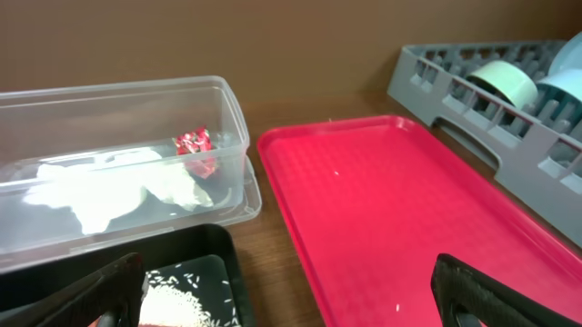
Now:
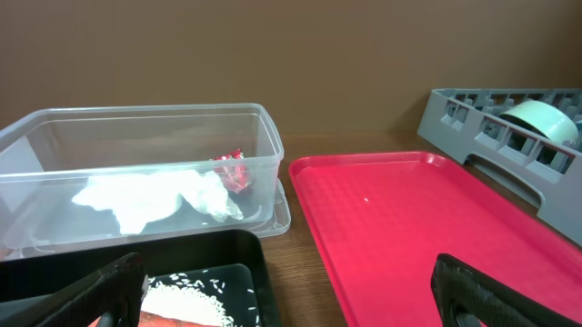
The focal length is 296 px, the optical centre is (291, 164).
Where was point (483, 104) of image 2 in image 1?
[452, 61]
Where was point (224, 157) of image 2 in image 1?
[187, 137]
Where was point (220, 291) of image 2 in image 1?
[195, 285]
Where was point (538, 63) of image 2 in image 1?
[508, 14]
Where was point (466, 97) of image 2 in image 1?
[436, 55]
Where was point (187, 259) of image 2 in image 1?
[159, 256]
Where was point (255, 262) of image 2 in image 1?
[228, 253]
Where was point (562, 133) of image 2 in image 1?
[523, 96]
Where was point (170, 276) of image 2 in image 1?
hidden
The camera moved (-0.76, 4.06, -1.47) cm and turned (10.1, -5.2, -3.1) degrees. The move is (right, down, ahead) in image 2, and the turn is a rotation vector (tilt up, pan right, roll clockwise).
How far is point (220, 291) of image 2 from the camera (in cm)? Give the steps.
Match in image 1: (195, 285)
Lens distortion: small
Corrected for the turn = (195, 285) rotated by (-10.1, 5.2, 3.1) degrees = (208, 342)
Shift in y = 342 - 291 = 51 px
Pixels from centre = 342 - 164 = 178 px
Depth = (focal length · move down - pixels from centre · move ahead) / shift = (296 · 4.06 - 178 · (-1.47)) / 51 = (1201.76 - (-261.66)) / 51 = 1463.42 / 51 = 28.7 cm
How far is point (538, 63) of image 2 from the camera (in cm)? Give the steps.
Match in image 1: (508, 14)
Lens distortion: small
Corrected for the turn = (508, 14) rotated by (-10.1, 5.2, 3.1) degrees = (542, 79)
Shift in y = 79 - 63 = 16 px
Pixels from centre = 79 - 164 = -85 px
Depth = (focal length · move down - pixels from centre · move ahead) / shift = (296 · 4.06 - (-85) · (-1.47)) / 16 = (1201.76 - 124.95) / 16 = 1076.81 / 16 = 67.3 cm
